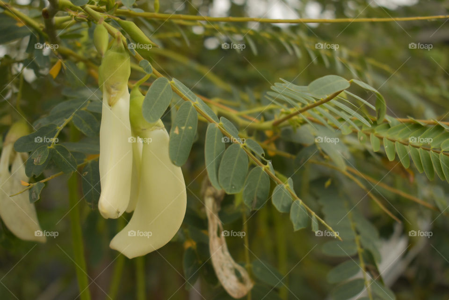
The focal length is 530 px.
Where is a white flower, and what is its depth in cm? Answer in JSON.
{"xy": [154, 200], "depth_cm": 24.1}
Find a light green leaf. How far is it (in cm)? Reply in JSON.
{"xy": [183, 133], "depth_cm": 25.2}
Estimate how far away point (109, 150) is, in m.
0.231
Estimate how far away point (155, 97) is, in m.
0.251
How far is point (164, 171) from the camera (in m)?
0.241
